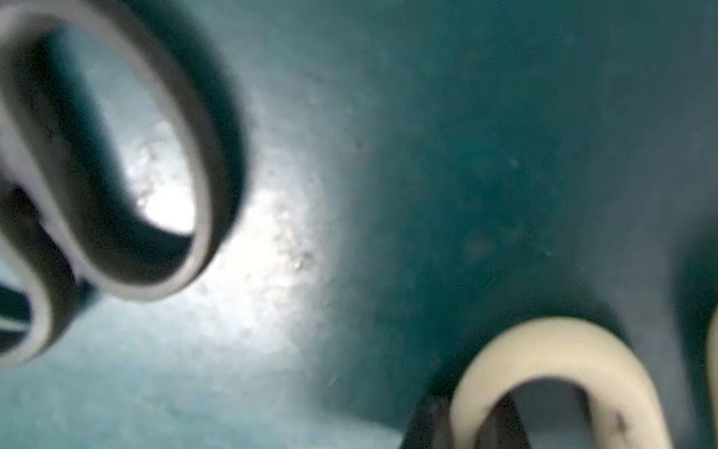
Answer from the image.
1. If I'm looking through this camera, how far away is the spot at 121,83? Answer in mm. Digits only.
84
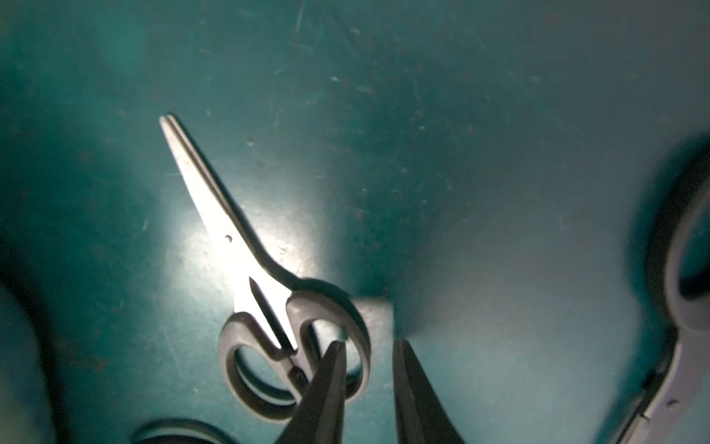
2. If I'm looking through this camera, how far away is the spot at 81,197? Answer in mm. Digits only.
88
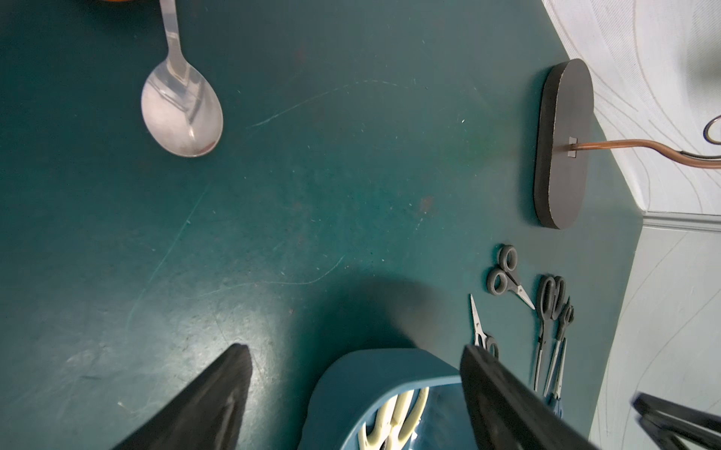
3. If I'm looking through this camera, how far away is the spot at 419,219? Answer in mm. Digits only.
244
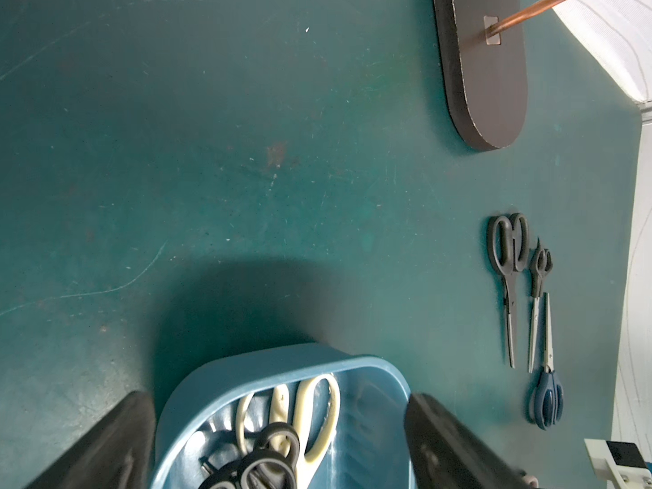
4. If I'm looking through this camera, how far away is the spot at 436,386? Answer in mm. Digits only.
324
